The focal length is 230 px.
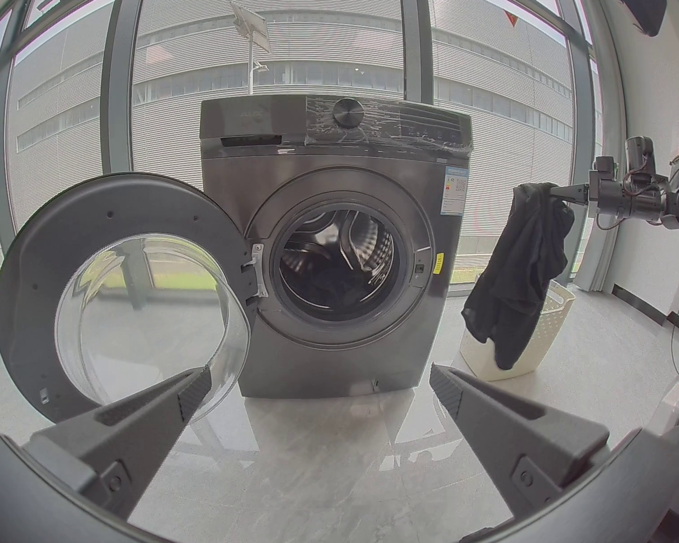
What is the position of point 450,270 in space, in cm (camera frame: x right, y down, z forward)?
(28.6, 0.1, 57.8)

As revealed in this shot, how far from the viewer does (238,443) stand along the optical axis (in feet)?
1.781

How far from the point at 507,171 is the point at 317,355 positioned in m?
1.432

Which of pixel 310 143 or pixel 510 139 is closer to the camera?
pixel 310 143

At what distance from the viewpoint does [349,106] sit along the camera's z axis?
38.1 cm

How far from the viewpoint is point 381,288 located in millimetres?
597

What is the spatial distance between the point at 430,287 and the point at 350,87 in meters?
0.942

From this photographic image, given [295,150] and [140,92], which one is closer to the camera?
[295,150]

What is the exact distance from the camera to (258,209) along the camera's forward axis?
448 mm

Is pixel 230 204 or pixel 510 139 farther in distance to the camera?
pixel 510 139

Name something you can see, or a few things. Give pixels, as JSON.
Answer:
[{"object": "open door", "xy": [118, 294]}]

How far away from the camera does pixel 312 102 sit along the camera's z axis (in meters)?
0.377

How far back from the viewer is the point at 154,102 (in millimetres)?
749

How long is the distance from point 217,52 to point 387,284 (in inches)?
49.19

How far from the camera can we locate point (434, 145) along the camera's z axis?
433 mm

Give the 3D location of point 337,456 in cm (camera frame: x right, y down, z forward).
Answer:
(0.5, 50.9, 55.0)

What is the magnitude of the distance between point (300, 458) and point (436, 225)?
69.5cm

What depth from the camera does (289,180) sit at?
0.433 metres
